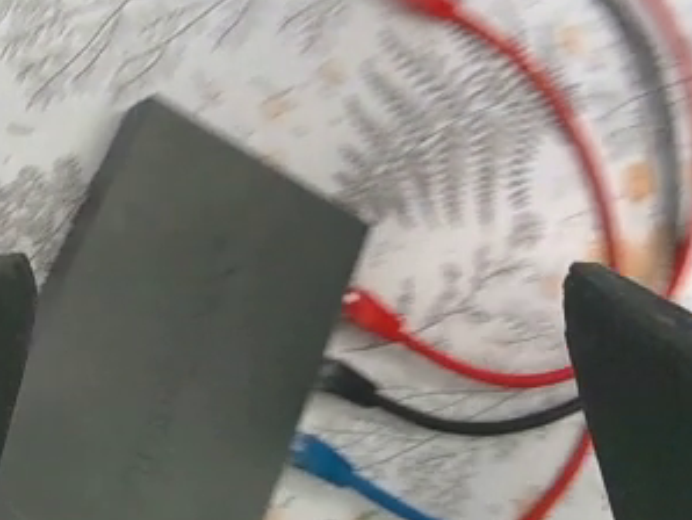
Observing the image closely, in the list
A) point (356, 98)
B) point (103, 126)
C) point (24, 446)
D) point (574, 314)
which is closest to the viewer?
point (574, 314)

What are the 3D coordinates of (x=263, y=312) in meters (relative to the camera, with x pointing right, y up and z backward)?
(-0.029, -0.018, -0.324)

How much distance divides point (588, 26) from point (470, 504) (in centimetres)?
24.0

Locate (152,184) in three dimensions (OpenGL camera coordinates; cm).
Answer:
(-6.5, 2.6, -30.4)

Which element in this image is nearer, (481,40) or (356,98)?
(356,98)

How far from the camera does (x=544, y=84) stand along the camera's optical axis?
0.436 meters

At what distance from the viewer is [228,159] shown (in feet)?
1.049

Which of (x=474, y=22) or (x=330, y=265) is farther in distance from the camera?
(x=474, y=22)

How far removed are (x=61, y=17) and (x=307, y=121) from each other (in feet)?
0.346

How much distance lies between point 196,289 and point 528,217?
18.2 centimetres

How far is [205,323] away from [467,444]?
5.71 inches

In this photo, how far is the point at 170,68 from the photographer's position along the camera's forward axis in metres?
0.337

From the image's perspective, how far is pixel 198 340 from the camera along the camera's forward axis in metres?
0.310

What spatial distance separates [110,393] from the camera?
11.55 inches

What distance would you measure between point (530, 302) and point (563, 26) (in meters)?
0.140

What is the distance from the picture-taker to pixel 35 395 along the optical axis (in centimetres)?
28.1

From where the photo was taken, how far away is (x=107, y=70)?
324 millimetres

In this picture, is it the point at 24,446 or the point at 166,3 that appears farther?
the point at 166,3

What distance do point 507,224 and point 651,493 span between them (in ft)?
1.010

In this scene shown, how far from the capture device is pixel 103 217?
294 millimetres

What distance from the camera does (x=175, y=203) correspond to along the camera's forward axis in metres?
0.308

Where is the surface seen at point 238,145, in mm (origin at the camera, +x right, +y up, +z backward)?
(-39, 41, -322)

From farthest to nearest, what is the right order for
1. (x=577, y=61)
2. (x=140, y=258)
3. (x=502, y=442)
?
(x=577, y=61)
(x=502, y=442)
(x=140, y=258)
